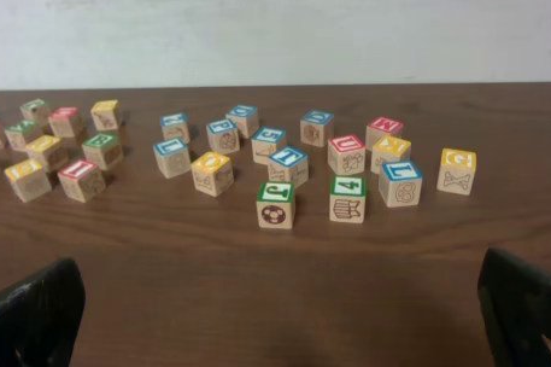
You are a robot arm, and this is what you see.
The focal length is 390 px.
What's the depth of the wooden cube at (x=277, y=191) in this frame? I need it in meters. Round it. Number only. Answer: 0.35
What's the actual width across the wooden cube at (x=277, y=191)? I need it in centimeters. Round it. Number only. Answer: 3
